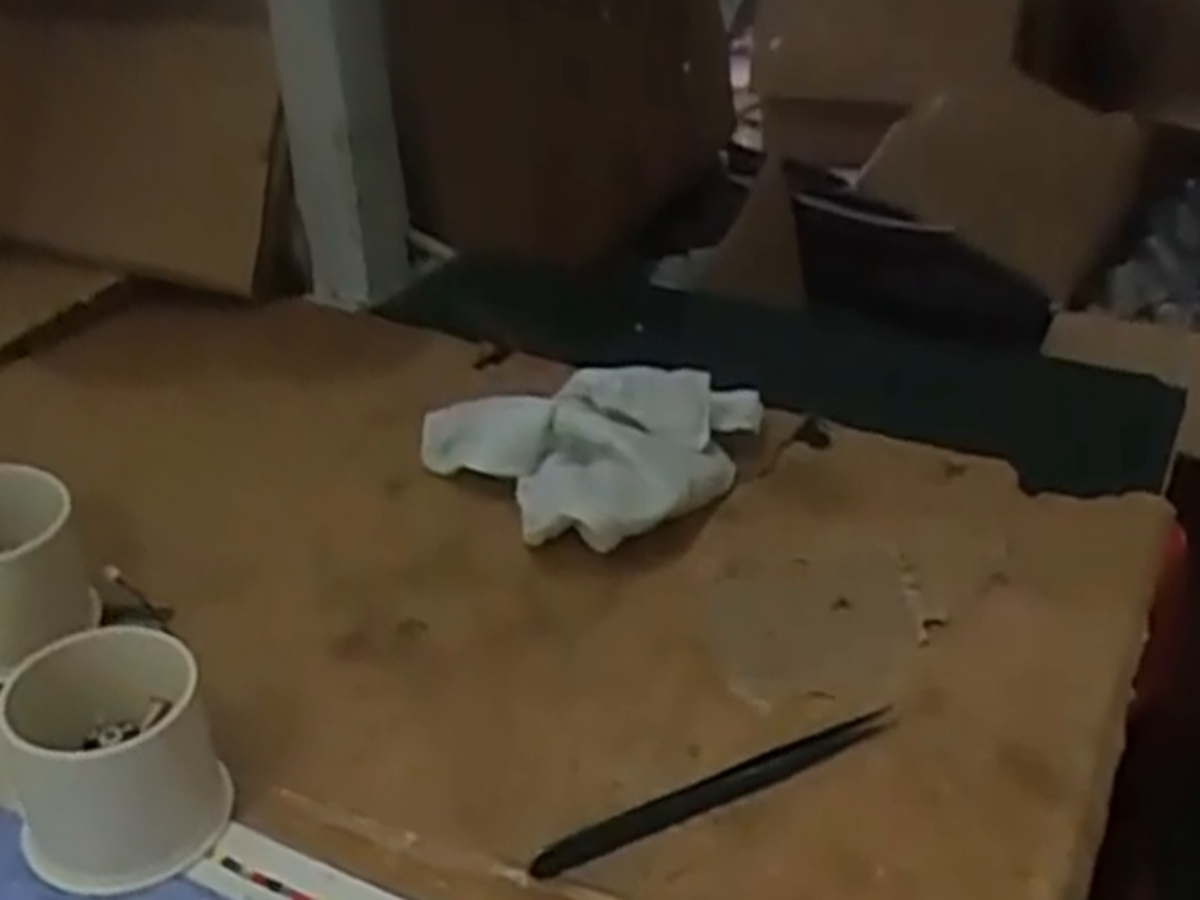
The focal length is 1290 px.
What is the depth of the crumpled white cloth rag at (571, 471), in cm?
50.7
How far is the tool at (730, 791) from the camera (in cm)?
37.6
